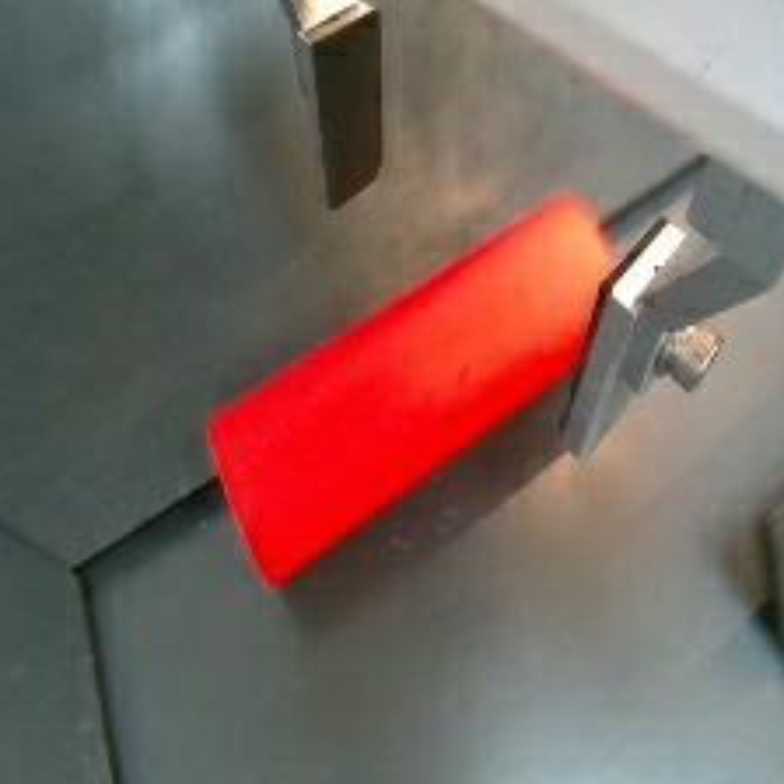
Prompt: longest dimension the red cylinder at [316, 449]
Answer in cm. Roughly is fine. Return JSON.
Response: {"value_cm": 15}

